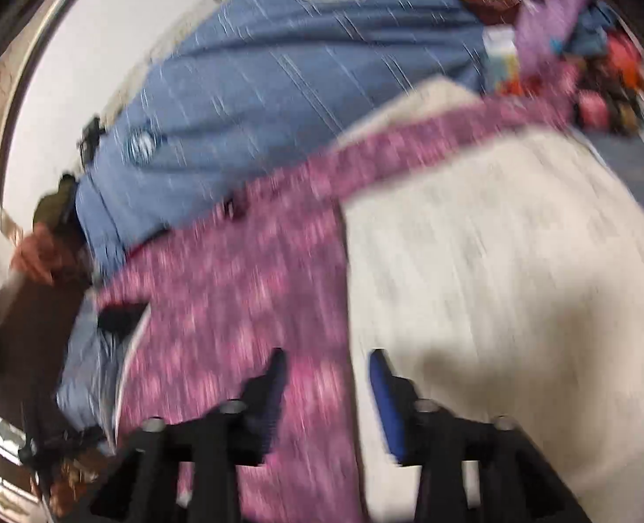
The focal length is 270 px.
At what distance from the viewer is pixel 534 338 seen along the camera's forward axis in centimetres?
13.2

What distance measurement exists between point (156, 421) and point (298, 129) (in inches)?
20.03

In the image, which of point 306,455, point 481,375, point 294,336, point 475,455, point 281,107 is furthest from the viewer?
point 281,107

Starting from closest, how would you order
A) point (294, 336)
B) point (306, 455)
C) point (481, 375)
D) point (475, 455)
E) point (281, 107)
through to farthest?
1. point (475, 455)
2. point (481, 375)
3. point (306, 455)
4. point (294, 336)
5. point (281, 107)

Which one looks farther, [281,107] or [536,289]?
[281,107]

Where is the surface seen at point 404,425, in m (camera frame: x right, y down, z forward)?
(0.026, 0.050, 0.070)

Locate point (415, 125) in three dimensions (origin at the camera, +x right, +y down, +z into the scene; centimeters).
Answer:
(14.2, -21.2, 36.0)

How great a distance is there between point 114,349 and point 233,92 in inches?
27.47

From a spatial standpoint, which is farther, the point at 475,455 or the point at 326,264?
the point at 326,264

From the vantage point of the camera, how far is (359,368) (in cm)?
19.3

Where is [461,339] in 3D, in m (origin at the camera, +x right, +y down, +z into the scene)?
(0.096, 0.052, 0.162)

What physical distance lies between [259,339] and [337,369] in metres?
0.096

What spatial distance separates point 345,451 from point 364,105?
0.508 meters

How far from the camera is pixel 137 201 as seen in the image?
1.967 ft

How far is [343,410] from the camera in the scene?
0.597 feet

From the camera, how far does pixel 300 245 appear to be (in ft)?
1.056

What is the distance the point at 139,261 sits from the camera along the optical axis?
61.5 centimetres

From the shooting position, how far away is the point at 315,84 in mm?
423

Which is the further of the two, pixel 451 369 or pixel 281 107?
pixel 281 107

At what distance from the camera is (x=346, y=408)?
182mm

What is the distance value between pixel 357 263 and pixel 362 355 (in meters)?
0.091

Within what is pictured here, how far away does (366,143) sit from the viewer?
0.404 meters

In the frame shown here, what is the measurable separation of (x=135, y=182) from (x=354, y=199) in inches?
23.90
